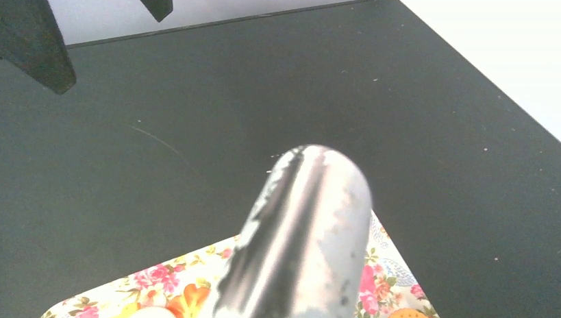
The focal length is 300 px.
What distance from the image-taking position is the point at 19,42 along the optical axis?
0.315 feet

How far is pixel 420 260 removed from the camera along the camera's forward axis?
0.954 feet

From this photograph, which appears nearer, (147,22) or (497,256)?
(497,256)

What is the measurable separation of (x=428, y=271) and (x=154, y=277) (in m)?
0.252

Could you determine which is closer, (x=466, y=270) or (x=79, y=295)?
(x=79, y=295)

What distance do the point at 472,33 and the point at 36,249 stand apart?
0.662 m

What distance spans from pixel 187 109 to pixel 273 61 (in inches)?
5.88

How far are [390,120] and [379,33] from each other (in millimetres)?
203

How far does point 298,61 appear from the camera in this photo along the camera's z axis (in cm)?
44.0

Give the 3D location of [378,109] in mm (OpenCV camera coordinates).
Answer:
(133, -66, 402)

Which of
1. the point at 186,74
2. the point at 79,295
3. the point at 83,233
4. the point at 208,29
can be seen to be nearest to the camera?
the point at 79,295

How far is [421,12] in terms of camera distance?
0.576 metres

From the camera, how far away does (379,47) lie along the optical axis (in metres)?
0.485

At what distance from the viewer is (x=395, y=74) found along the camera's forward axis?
1.479 ft

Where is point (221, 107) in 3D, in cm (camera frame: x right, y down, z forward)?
(-7.3, -6.5, 37.1)

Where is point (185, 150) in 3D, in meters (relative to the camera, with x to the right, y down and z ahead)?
(-0.106, -0.010, 0.329)

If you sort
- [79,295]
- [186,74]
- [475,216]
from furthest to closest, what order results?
[186,74]
[475,216]
[79,295]

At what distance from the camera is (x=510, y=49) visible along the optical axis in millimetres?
457

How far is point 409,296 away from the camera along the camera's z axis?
0.264 metres

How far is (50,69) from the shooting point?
0.106 meters

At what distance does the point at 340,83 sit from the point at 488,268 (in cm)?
28.0

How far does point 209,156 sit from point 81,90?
18.7 cm
